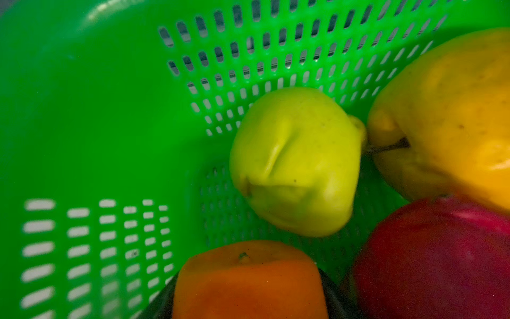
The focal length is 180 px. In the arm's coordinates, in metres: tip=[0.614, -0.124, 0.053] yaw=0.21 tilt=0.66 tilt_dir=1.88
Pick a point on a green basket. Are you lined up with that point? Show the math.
Green basket: at (133, 82)
Going straight down, the gripper lands at: (246, 277)
Offset right in the image ≈ -0.044 m
Offset up in the image ≈ 0.081 m
Image right, in the arm's axes = (cos(yaw), sin(yaw)) = (cos(0.21), sin(0.21)) = (0.978, 0.208)
Image up, in the arm's axes = (-sin(yaw), cos(yaw)) = (-0.208, 0.978)
Move = offset right · image right + offset up · image up = -0.044 · (0.978, 0.208) + 0.081 · (-0.208, 0.978) = (-0.060, 0.070) m
Target = tip + move = (0.614, -0.124) + (-0.060, 0.070) = (0.554, -0.054) m
Distance to move = √((-0.060)² + 0.070²) = 0.092 m
Lined up (within 0.02 m)? 0.092 ≥ 0.02, so no
